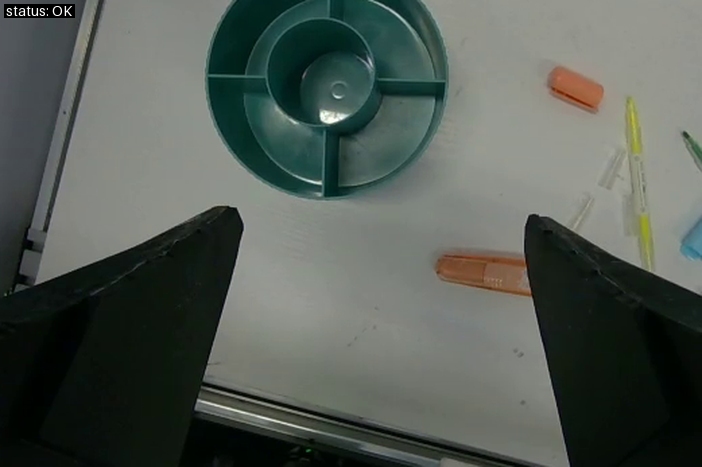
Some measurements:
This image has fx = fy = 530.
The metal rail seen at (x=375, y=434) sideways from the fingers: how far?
1.4 cm left

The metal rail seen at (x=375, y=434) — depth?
42.1 cm

